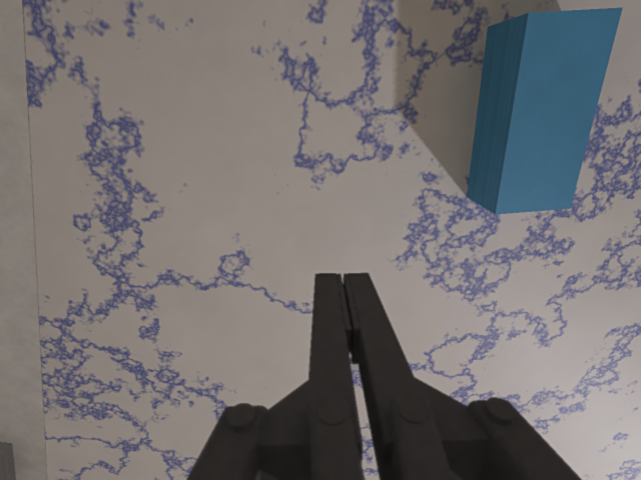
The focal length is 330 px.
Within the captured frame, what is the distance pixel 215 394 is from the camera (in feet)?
0.911

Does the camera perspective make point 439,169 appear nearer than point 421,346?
Yes

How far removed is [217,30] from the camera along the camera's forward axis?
0.175m

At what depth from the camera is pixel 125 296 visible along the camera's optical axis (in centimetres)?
23.5

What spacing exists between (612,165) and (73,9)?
327 mm

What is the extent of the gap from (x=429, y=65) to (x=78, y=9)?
0.605 feet

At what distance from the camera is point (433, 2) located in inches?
6.94

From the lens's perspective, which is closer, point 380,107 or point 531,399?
point 380,107

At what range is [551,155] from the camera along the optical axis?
0.584 ft

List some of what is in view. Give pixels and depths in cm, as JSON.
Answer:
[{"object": "block", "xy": [538, 107], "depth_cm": 16.7}]

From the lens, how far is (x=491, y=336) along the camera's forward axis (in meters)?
0.273

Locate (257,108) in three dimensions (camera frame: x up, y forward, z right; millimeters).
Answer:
(75, 191, -36)

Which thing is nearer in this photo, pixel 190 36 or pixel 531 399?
pixel 190 36

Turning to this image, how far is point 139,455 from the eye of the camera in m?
0.301

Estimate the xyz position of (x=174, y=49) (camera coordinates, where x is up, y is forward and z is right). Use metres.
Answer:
(0.101, 0.177, -0.077)

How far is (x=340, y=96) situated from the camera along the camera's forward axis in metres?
0.192

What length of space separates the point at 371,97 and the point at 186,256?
0.509ft

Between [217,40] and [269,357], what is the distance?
21.9 centimetres
